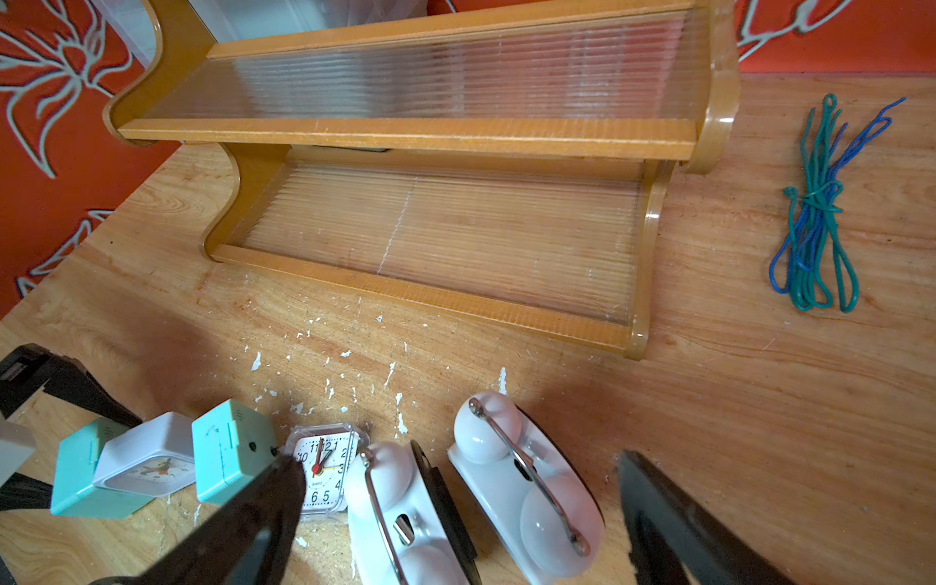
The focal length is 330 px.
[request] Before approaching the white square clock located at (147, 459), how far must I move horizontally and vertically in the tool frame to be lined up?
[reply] 23.7cm left, 13.4cm down
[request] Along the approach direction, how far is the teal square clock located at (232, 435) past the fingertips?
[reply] about 10.5cm
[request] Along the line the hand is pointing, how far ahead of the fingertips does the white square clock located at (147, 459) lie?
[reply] about 10.3cm
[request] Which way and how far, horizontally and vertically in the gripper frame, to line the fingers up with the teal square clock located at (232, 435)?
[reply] 16.7cm left, 11.2cm down
